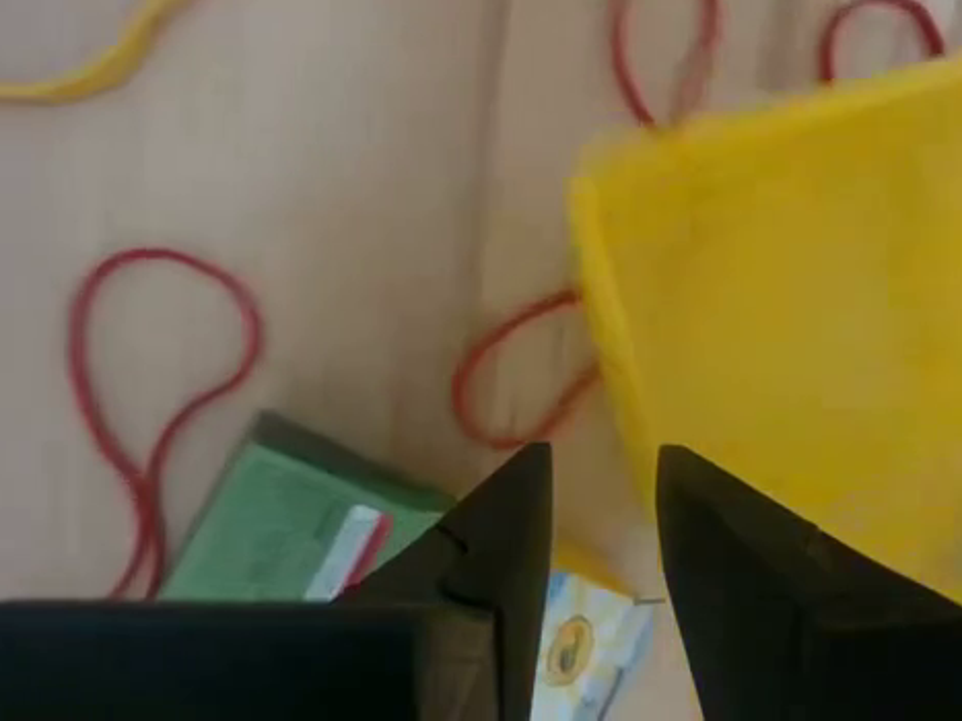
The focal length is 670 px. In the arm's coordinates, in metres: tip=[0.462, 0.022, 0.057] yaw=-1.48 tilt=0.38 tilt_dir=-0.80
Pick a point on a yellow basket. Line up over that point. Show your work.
Yellow basket: at (899, 264)
Going straight down, the gripper lands at: (520, 395)
Offset right in the picture ≈ 0.117 m
Offset up in the picture ≈ 0.034 m
Picture right, in the arm's axes = (cos(yaw), sin(yaw)) = (cos(-1.48), sin(-1.48)) = (0.091, -0.996)
Picture up, in the arm's axes = (-sin(yaw), cos(yaw)) = (0.996, 0.091)
Move = offset right * picture right + offset up * picture up = 0.117 * (0.091, -0.996) + 0.034 * (0.996, 0.091) = (0.045, -0.113) m
Target = tip + move = (0.462, 0.022) + (0.045, -0.113) = (0.507, -0.091) m
Length of the move = sqrt(0.045^2 + (-0.113)^2) = 0.122 m
Lined up already (within 0.02 m)? 0.122 >= 0.02, so no
